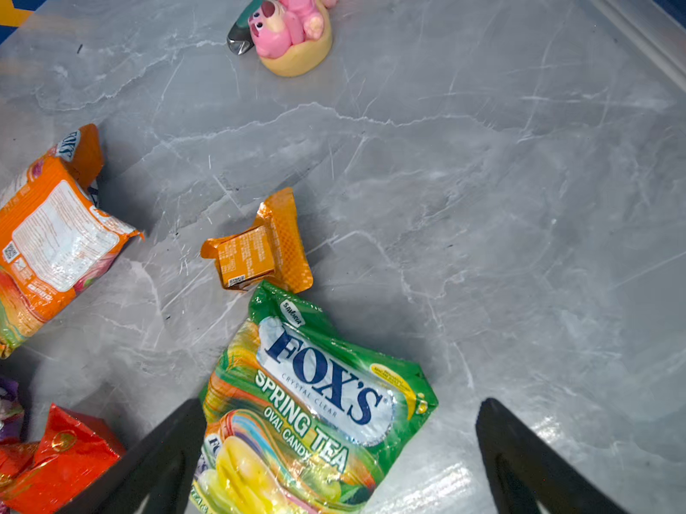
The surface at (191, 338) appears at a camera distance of 0.227 m.
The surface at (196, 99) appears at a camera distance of 0.253 m.
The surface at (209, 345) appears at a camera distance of 0.223 m.
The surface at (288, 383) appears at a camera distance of 0.166 m.
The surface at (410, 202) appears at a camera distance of 0.201 m.
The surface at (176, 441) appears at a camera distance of 0.081 m.
